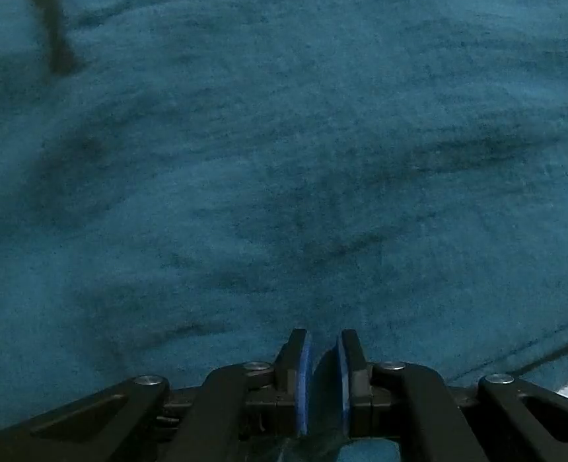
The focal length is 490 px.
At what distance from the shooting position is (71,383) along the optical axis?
0.13 metres

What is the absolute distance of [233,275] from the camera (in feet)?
0.47

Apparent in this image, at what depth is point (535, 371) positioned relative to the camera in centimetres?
14.7

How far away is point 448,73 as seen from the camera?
169 millimetres

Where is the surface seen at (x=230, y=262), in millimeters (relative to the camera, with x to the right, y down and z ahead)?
(-16, 9, 147)

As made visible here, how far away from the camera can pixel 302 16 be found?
0.18 m

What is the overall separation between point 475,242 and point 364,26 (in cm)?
9.0

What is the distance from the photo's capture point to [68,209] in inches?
5.75

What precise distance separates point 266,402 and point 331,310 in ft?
0.17

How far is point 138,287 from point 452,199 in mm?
104

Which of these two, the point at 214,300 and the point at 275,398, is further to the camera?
the point at 214,300

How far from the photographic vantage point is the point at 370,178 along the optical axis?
0.15 metres

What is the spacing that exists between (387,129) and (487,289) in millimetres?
62

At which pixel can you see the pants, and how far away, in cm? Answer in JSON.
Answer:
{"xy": [326, 134], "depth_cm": 16.2}

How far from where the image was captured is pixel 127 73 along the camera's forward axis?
0.529 feet

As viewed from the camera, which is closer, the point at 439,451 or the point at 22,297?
the point at 439,451

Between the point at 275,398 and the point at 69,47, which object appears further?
the point at 69,47

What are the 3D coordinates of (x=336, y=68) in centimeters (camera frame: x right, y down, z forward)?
(1.8, -5.9, 17.2)
